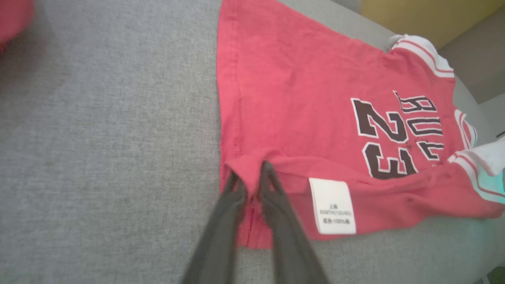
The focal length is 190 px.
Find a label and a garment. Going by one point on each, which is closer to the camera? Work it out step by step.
Label: pixel (333, 212), depth ~ 10.8 cm
Garment: pixel (339, 111), depth ~ 19.0 cm
Compare the depths: 10.8 < 19.0
Answer: label
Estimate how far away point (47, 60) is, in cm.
11.2
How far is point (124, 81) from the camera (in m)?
0.126
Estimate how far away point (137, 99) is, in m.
0.125
